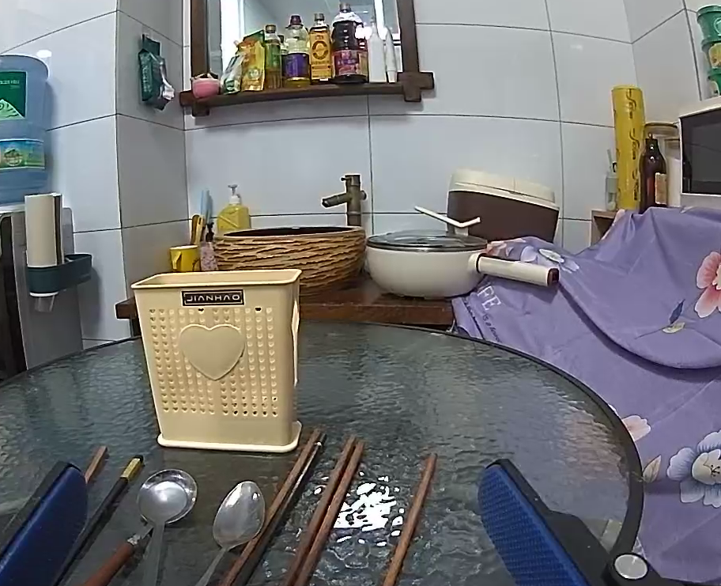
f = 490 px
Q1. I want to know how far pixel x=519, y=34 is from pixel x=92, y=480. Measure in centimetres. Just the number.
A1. 156

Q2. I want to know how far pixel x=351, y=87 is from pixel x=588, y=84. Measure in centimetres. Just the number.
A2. 76

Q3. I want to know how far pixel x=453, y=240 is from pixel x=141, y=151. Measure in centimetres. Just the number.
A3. 86

